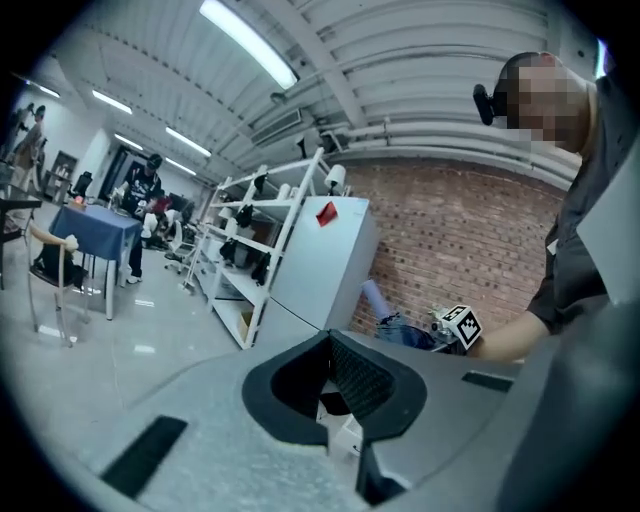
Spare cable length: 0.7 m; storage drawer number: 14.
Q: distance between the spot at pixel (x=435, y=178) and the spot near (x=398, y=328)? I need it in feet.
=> 5.4 feet
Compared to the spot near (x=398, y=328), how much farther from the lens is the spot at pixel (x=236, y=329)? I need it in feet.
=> 3.2 feet
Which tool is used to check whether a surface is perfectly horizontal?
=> A spirit level
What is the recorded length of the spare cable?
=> The recorded length of the spare cable is 0.7 m.
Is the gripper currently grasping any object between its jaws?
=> No, the gripper does not appear to be holding anything between its jaws.
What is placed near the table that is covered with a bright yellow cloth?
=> The cloth on the table is blue rather than yellow, and a chair stands near it.
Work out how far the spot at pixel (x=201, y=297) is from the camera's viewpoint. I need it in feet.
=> 5.8 feet
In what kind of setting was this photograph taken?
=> An indoor workshop or laboratory-like room
